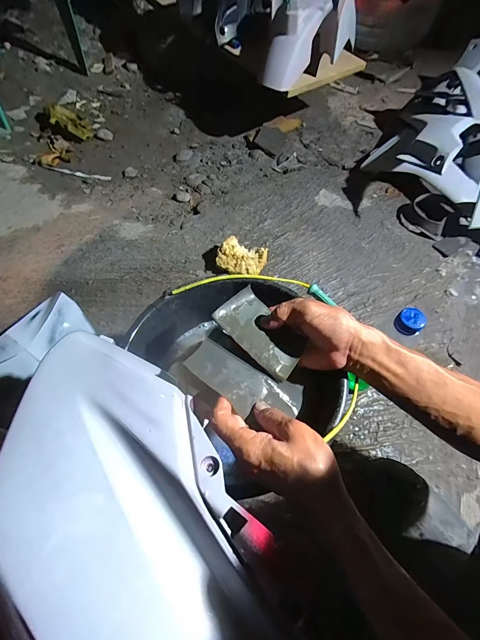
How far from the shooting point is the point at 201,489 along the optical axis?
0.25m

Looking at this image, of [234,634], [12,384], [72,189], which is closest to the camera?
[234,634]

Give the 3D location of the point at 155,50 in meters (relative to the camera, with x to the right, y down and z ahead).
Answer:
(-0.330, -1.045, 1.175)

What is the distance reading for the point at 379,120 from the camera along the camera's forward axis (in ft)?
3.72

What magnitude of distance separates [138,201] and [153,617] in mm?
863

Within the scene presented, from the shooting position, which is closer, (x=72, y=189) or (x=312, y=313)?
(x=312, y=313)

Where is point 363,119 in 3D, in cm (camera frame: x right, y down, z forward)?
(46.3, -75.3, 113.8)

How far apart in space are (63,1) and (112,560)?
1616 millimetres

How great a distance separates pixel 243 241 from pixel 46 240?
0.49 m

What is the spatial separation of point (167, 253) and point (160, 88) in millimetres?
932

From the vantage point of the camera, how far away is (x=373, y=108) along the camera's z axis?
1.20 metres

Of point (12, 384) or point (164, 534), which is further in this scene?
point (12, 384)

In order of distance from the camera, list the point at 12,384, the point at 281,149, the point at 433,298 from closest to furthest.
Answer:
the point at 12,384
the point at 433,298
the point at 281,149

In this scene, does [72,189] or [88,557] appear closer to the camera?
[88,557]

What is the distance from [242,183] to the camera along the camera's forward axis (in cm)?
92.3

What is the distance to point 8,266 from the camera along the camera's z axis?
71.3cm

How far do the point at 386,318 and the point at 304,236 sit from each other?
0.944ft

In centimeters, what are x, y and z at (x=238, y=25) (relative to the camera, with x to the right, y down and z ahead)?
(-0.5, -90.0, 92.6)

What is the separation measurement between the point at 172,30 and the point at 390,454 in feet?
4.74

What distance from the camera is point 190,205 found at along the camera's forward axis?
0.87 meters

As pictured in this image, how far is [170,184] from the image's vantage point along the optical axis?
3.055 feet

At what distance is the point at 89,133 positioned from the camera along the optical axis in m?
1.03

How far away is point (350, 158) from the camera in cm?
100.3
